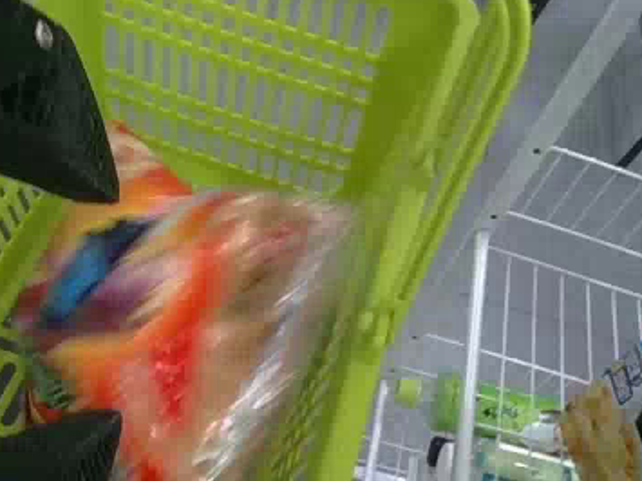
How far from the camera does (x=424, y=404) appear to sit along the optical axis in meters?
0.78

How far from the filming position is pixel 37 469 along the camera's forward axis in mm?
143

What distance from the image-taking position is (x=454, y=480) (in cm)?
44.4

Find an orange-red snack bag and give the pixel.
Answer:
(187, 344)

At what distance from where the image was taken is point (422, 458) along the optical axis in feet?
2.44

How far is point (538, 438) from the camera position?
0.71 m

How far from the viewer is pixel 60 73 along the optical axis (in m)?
0.15

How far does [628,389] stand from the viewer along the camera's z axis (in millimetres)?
438

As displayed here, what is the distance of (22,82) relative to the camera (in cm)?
14.1
